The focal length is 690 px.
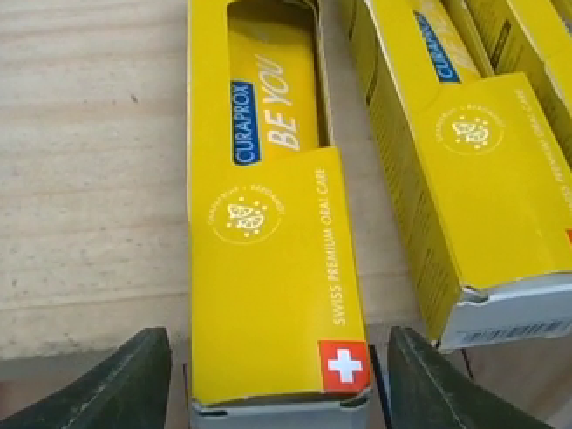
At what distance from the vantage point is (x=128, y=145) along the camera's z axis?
0.681ft

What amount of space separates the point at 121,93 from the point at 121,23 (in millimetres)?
34

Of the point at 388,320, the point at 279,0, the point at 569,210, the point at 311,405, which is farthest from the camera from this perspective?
the point at 279,0

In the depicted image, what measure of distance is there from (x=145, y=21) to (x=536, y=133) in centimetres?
14.0

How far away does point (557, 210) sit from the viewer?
6.04 inches

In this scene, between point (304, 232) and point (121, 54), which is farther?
point (121, 54)

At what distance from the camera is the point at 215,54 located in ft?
0.605

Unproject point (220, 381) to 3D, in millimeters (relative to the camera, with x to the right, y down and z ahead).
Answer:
(-13, 32, 130)

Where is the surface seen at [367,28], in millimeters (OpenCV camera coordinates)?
(24, -54, 202)

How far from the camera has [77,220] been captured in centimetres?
19.2

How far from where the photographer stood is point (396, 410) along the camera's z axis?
0.134 meters

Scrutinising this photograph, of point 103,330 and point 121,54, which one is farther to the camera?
point 121,54

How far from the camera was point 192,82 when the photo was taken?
17.8 cm

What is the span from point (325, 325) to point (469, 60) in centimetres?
10.6

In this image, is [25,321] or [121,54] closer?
[25,321]

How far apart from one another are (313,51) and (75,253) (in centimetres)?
9.1

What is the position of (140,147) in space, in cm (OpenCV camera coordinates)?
(-4.3, -2.0, 20.8)

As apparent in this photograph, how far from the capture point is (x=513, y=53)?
194 mm

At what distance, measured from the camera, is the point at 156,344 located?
13.4 cm

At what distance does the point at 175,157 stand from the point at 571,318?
0.387 feet

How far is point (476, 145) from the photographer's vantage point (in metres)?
0.164

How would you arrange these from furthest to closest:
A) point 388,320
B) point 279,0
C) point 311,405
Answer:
point 279,0, point 388,320, point 311,405

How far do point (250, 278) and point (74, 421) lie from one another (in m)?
0.058
